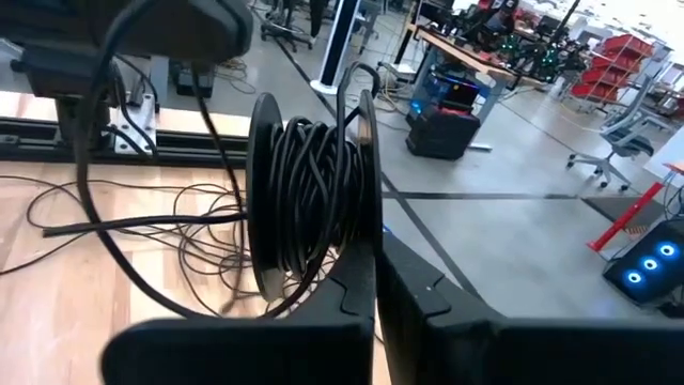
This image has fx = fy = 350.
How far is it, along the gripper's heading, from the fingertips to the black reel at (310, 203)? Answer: 7 millimeters.
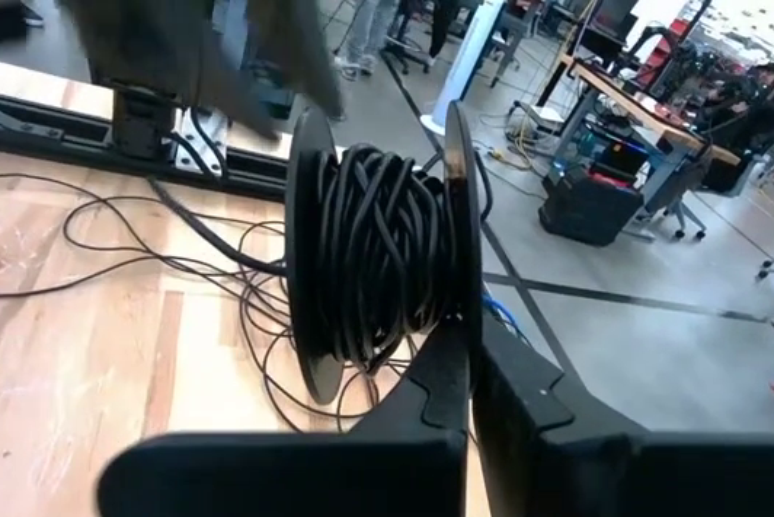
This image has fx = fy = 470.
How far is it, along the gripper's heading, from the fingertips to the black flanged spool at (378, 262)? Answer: 12 millimeters.
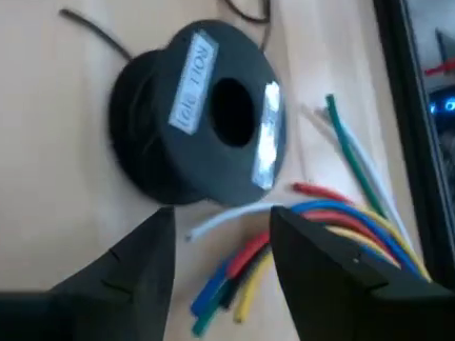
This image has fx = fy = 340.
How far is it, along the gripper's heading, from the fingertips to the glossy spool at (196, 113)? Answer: 13 millimeters.
